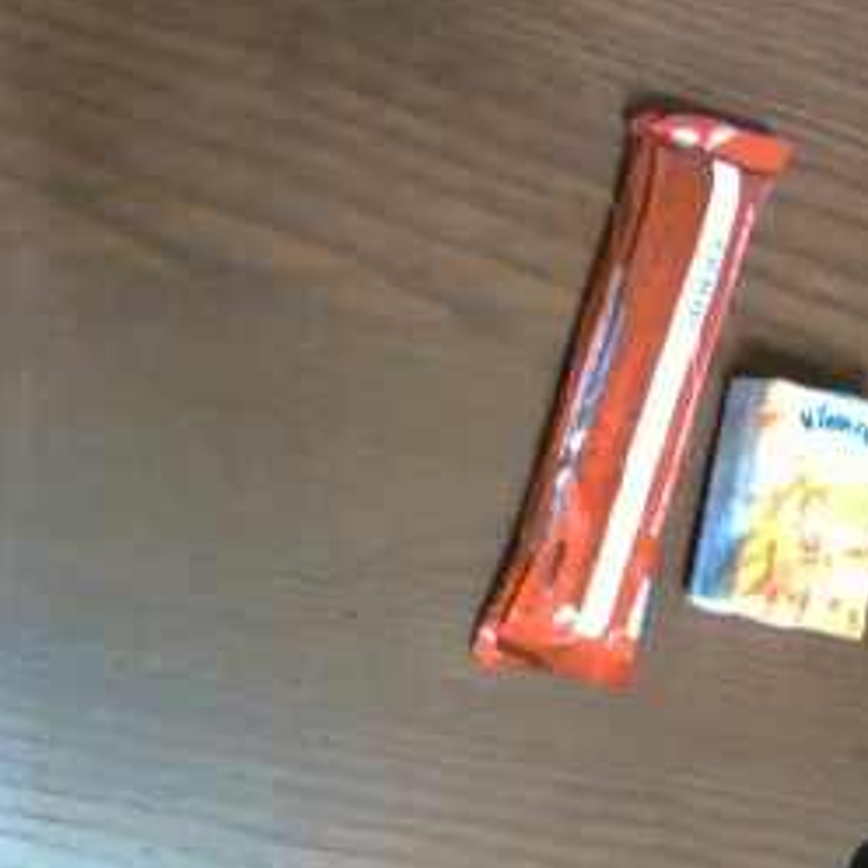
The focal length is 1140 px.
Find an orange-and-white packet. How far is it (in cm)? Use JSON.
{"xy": [565, 614], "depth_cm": 34.9}
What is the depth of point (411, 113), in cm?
34.7
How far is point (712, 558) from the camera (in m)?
0.356
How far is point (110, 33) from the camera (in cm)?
32.8
